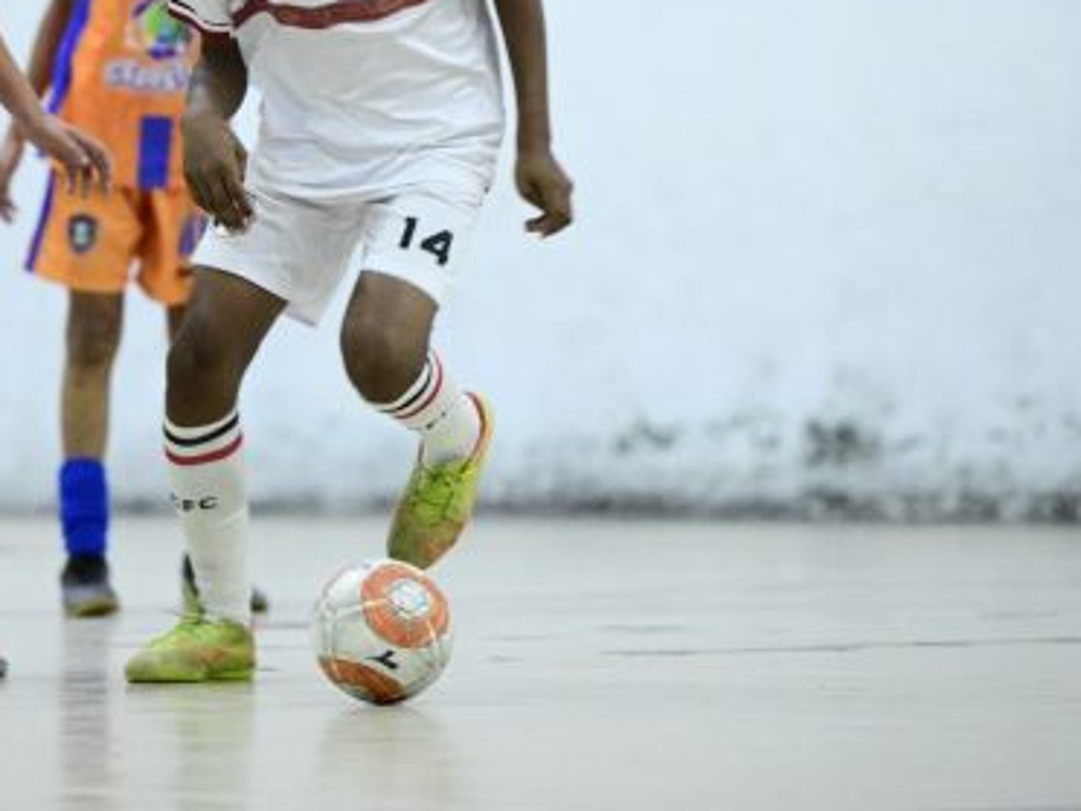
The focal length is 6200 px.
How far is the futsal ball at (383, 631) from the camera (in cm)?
1033.6
